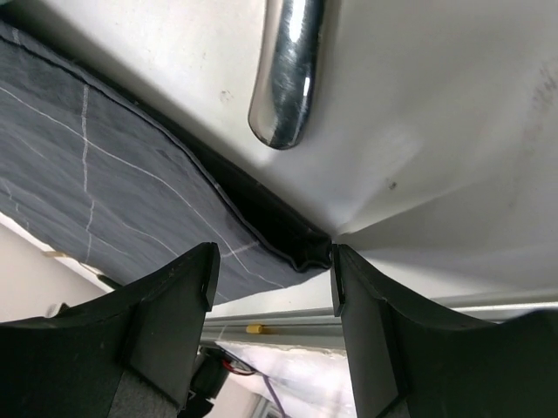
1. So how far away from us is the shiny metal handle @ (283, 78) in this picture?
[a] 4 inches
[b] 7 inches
a
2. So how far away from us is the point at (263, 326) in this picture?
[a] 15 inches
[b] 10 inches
a
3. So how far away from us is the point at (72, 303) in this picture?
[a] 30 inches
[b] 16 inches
a
